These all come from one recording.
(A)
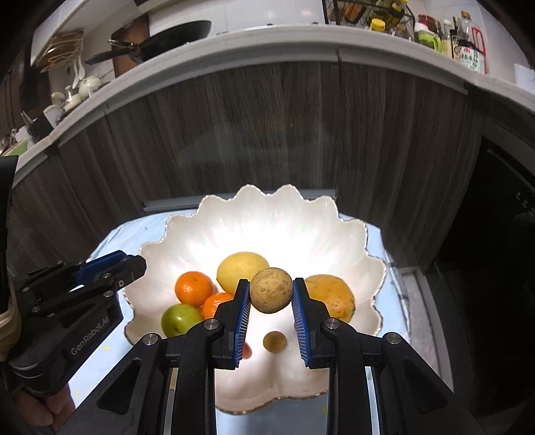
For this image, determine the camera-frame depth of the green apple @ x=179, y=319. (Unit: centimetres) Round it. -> around 17 centimeters
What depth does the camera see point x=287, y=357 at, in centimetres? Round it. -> around 18 centimeters
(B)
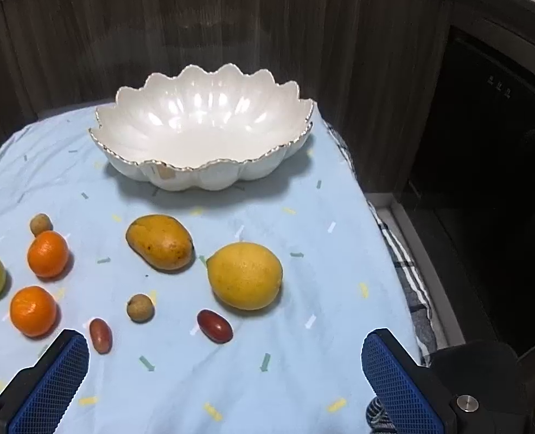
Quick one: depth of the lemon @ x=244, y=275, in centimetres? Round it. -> around 25 centimeters
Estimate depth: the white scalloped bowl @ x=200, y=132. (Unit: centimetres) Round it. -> around 47 centimeters
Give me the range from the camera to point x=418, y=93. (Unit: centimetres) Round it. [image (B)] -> around 76 centimeters
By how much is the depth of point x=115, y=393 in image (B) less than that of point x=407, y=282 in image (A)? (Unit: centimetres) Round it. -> 51 centimeters
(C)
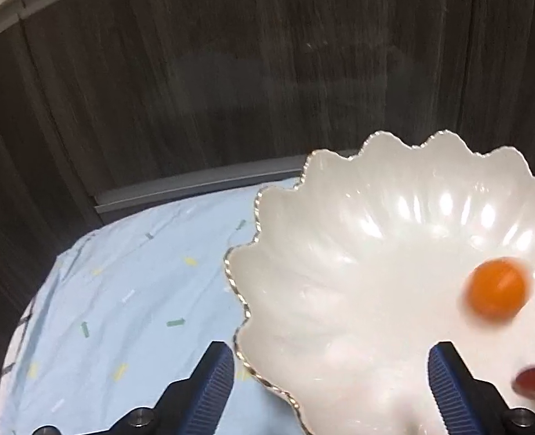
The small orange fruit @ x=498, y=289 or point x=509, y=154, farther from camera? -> point x=509, y=154
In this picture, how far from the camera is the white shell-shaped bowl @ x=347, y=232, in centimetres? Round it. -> around 28 centimeters
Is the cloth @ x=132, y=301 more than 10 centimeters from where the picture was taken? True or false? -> true
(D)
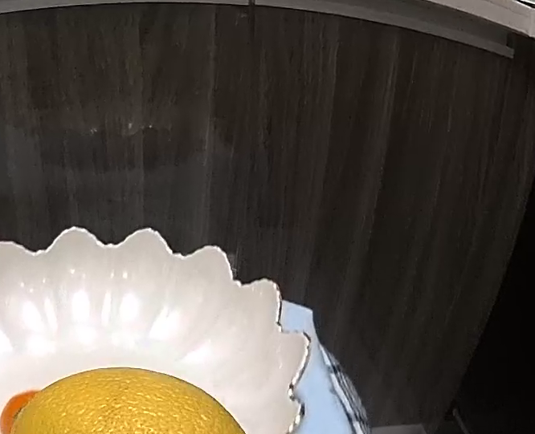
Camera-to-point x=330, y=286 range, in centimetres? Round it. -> around 68 centimeters
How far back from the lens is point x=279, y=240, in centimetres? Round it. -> around 63 centimeters
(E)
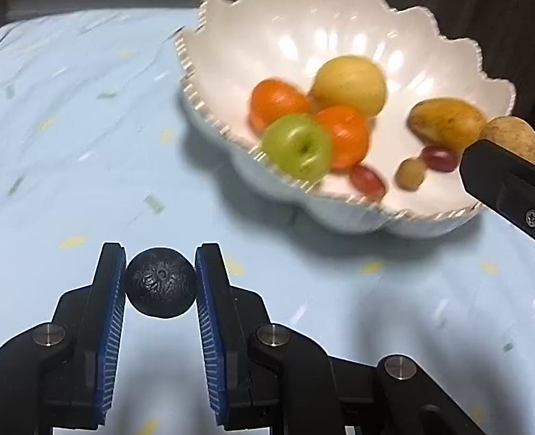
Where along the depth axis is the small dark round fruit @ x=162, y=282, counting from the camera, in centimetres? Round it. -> around 11 centimeters
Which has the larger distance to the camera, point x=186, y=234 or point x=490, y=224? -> point x=490, y=224
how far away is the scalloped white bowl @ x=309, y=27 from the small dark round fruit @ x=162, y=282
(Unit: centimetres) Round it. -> around 34 centimeters
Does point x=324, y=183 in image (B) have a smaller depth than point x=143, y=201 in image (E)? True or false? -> false
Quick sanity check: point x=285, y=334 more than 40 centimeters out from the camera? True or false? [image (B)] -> false
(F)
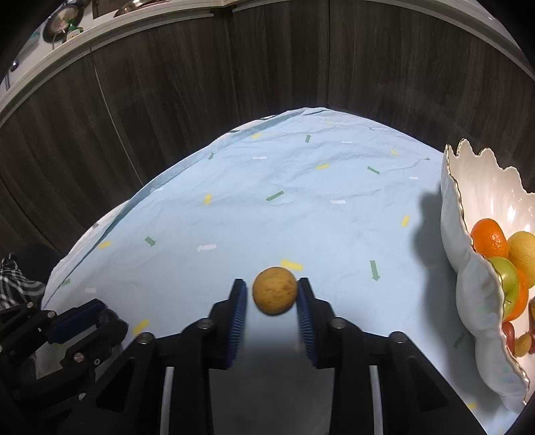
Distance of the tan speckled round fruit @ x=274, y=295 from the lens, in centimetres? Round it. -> around 10 centimeters
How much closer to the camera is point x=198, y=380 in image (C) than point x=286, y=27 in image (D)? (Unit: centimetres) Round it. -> 45 centimeters
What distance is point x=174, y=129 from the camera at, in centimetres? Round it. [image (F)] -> around 56 centimeters
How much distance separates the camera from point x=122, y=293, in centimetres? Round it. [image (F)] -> around 12 centimeters
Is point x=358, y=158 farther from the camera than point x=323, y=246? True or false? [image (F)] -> true
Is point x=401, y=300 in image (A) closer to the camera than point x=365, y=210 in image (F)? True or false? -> false
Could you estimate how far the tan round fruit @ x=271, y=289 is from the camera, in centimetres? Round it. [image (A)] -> around 11 centimeters
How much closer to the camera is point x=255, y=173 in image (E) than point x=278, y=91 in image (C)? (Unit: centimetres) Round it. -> 21 centimeters
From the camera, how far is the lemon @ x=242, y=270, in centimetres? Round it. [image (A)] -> around 21 centimeters
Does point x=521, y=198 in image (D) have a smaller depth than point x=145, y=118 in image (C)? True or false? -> false
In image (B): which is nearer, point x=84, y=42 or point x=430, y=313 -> point x=430, y=313
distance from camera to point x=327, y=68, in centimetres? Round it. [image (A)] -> around 30 centimeters
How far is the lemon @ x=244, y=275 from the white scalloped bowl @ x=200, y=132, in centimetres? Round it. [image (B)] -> around 29 centimeters
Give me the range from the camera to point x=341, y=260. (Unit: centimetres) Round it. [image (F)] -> around 14 centimeters
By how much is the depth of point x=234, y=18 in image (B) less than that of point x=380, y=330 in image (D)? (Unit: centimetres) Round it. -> 13 centimeters
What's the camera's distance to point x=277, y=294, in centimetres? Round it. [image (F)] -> around 11 centimeters
